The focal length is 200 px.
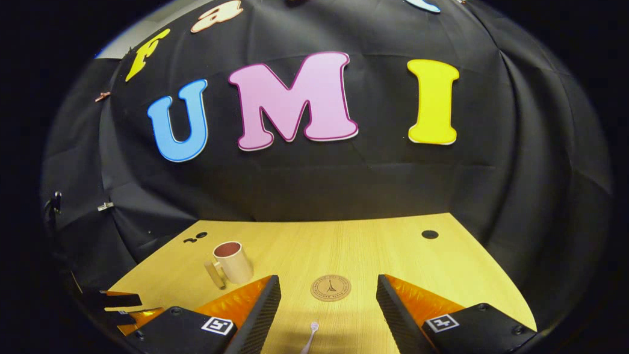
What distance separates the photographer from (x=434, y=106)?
46.5 cm

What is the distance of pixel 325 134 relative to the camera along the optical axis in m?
0.54

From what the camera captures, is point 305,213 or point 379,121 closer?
point 379,121

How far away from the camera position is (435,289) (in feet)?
0.91

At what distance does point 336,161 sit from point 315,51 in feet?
1.27

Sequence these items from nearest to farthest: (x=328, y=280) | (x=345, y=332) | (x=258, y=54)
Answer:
(x=345, y=332) < (x=328, y=280) < (x=258, y=54)

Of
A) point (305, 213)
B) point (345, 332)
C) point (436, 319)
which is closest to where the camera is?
point (436, 319)

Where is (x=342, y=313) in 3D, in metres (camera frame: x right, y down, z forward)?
(0.051, 0.282, 0.271)

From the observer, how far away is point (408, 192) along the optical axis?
58.0cm

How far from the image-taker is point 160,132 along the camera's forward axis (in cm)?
57.2

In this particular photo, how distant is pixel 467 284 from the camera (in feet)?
0.84

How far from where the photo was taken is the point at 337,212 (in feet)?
2.11

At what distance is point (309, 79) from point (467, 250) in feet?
2.26

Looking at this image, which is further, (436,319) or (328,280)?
(328,280)

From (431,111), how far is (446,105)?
0.204 feet

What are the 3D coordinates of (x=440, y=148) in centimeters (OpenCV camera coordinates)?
(38.7, -11.0, 50.7)

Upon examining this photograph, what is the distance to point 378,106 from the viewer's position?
0.50 meters

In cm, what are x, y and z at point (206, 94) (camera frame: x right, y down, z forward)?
(-35.3, -31.9, 51.9)

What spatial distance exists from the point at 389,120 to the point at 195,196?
78.0 cm

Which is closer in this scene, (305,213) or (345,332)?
(345,332)

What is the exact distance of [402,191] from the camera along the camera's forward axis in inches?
22.89

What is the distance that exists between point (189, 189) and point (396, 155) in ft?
2.55

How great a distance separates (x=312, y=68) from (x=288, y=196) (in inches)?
18.10
